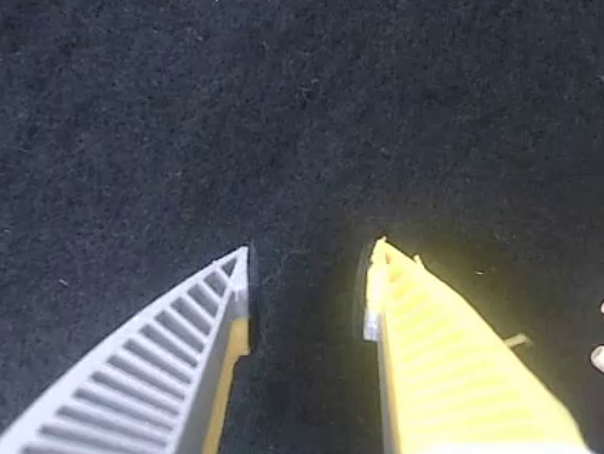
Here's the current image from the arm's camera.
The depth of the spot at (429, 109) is 15.9 cm.
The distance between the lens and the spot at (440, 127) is 15.9 cm.
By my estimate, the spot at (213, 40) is 15.7 cm from the camera.
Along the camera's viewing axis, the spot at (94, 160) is 15.4 cm out.
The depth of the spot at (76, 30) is 15.6 cm.
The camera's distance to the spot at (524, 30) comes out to 16.2 cm.
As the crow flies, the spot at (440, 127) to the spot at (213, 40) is 6.0 cm.
